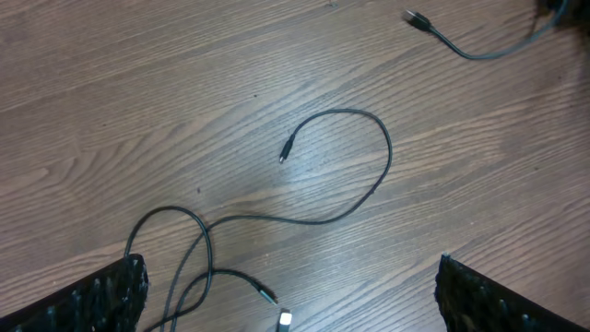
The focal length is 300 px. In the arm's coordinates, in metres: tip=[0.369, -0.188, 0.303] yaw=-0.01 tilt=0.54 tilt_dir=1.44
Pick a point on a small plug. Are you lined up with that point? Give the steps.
Small plug: at (417, 19)
Going straight down, the gripper lands at: (277, 209)
Error right in the image: about 0.194 m
Error up in the image: about 0.269 m
Image right, in the arm's axes = (cos(yaw), sin(yaw)) = (cos(-0.01), sin(-0.01)) = (1.000, -0.010)
Image up, in the arm's axes = (-sin(yaw), cos(yaw)) = (0.010, 1.000)
Move = error right * image right + error up * image up = 0.194 * (1.000, -0.010) + 0.269 * (0.010, 1.000) = (0.197, 0.267) m
Target = tip + move = (0.369, -0.188) + (0.197, 0.267) = (0.566, 0.079) m
Length of the move = sqrt(0.197^2 + 0.267^2) = 0.332 m
Lined up (within 0.02 m)? 0.332 >= 0.02, so no
